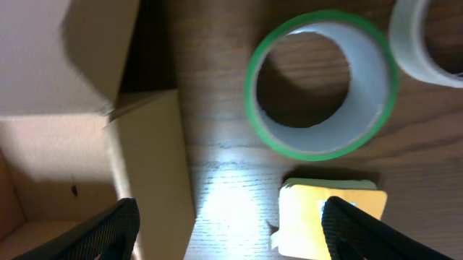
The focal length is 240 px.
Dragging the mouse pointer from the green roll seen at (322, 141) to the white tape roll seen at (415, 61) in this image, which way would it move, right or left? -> right
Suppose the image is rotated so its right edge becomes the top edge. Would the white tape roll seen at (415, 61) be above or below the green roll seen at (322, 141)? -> above
